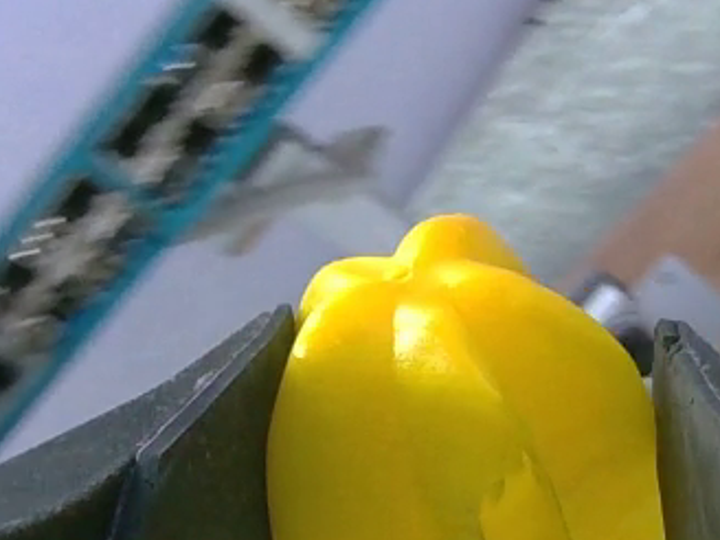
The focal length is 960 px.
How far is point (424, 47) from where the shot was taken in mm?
889

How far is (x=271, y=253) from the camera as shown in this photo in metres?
0.86

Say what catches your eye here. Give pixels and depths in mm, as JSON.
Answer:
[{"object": "yellow food", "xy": [468, 508], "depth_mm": 120}]

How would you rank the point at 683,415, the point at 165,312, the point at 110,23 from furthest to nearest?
the point at 165,312, the point at 110,23, the point at 683,415

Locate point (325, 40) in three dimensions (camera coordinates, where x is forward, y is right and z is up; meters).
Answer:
(0.285, -0.009, 0.068)

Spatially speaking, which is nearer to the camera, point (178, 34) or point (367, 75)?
point (178, 34)

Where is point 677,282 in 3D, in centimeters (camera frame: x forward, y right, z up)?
(51.8, 17.9, -0.7)

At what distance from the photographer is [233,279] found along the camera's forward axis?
33.30 inches

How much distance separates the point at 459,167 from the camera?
81.3 cm

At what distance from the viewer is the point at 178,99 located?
288 mm

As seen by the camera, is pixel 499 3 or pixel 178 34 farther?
pixel 499 3

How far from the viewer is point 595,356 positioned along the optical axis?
128 mm

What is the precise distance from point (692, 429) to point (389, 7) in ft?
2.64

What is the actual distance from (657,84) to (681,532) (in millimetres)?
598

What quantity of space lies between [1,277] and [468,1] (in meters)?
0.68

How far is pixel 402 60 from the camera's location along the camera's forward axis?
0.88 metres

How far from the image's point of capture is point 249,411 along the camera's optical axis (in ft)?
0.39

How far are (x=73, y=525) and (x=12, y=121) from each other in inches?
28.69
